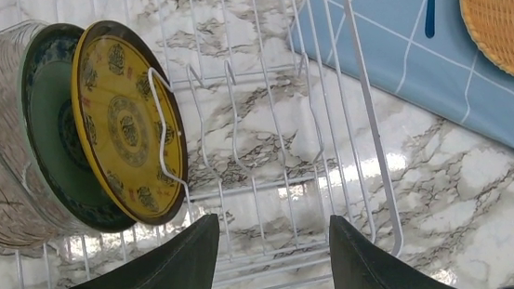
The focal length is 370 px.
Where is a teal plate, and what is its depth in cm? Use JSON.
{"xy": [46, 69], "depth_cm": 23.5}
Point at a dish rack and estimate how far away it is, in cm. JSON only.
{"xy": [279, 162], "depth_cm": 36.9}
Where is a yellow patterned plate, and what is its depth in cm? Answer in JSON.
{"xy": [117, 118], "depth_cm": 26.2}
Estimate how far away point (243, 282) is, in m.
0.347
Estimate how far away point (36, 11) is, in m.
0.343
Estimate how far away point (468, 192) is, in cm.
40.6
